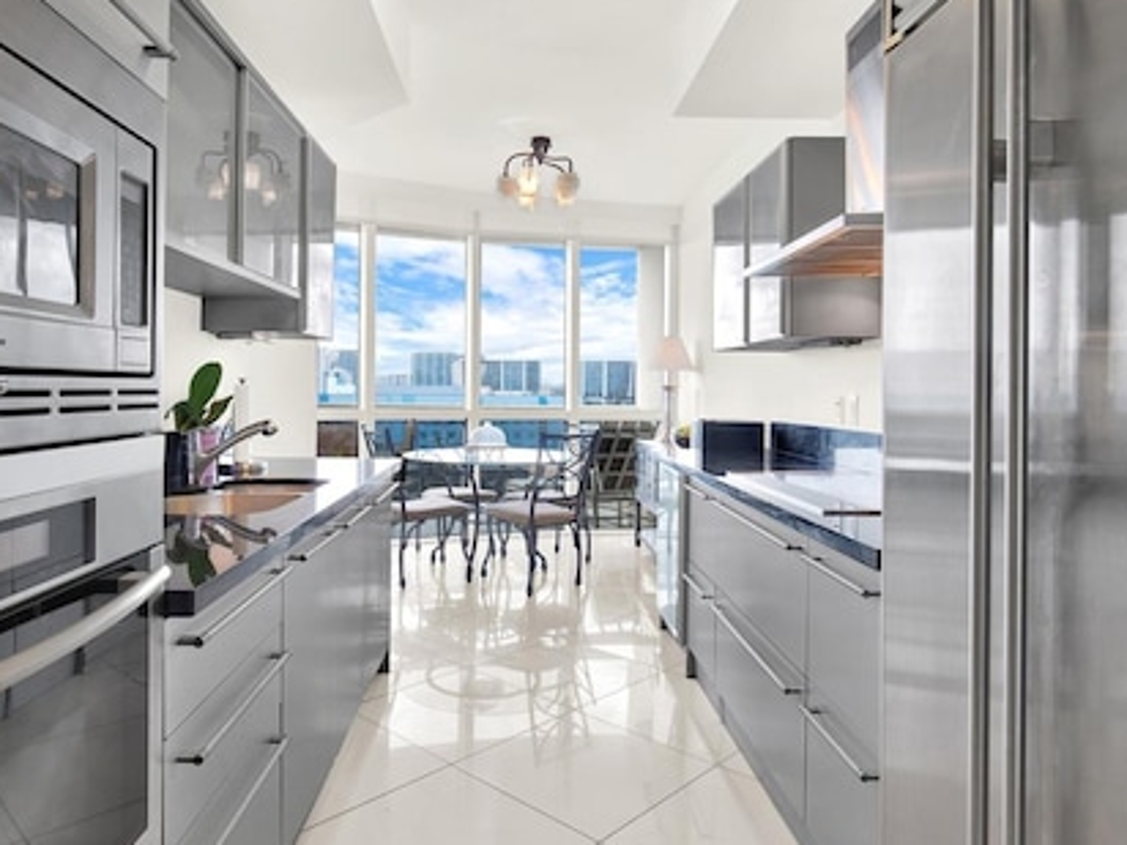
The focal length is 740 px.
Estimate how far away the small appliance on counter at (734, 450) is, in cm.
320.3
